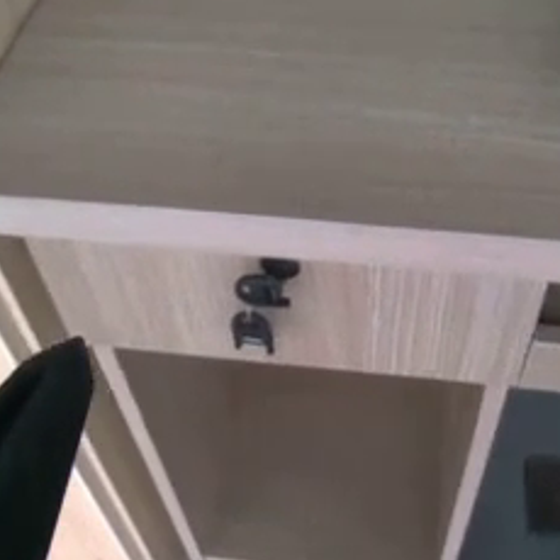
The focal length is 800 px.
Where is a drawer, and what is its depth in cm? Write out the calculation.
Position in the image: (376, 320)
Opposite edges: (50, 289), (533, 334)
Span in the image = √((533 − 50)² + (334 − 289)²) = 485 px
Real span ≈ 29.3 cm
Distance = focal length × real span / span in the image = 800 × 29.3 / 485 = 48.3 cm
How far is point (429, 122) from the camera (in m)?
0.432
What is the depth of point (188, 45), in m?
0.474
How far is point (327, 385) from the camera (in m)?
1.037
